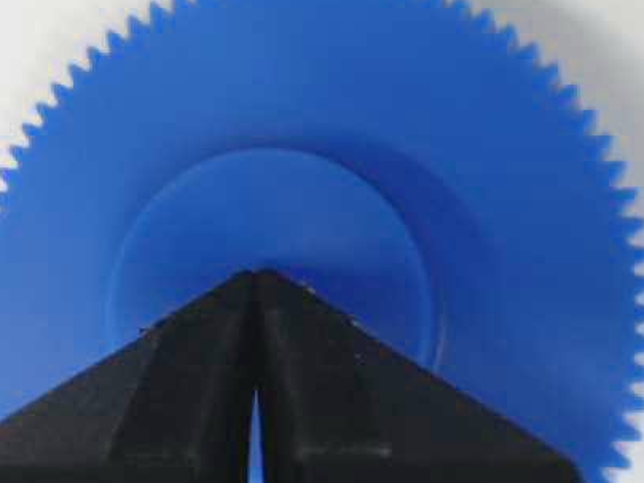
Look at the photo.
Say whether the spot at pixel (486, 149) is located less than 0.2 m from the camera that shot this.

yes

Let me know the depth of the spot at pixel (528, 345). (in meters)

The depth is 0.166 m.

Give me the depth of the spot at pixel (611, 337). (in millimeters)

Somewhere near 165 mm.

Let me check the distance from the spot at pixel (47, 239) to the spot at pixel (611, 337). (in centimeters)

Around 9.3 cm, point to point.

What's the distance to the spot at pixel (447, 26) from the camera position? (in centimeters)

It's about 16.5 cm away.

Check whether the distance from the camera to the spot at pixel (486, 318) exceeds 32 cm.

no

